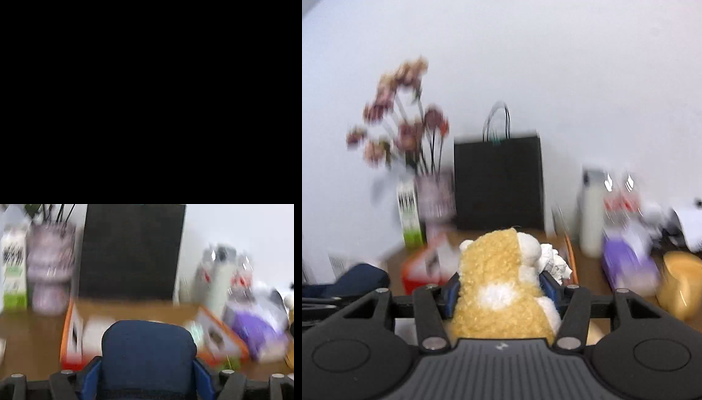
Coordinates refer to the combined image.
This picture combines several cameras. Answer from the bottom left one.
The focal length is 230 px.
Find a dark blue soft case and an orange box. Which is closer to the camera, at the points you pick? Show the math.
Dark blue soft case: at (147, 364), depth ≈ 12.2 cm
Orange box: at (68, 341), depth ≈ 38.3 cm
Comparison: 12.2 < 38.3
Answer: dark blue soft case
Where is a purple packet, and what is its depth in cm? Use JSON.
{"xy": [261, 330], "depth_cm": 50.6}
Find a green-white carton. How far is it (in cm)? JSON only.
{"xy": [13, 272], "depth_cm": 53.5}
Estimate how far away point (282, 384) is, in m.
0.08
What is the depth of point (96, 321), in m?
0.52
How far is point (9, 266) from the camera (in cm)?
52.4
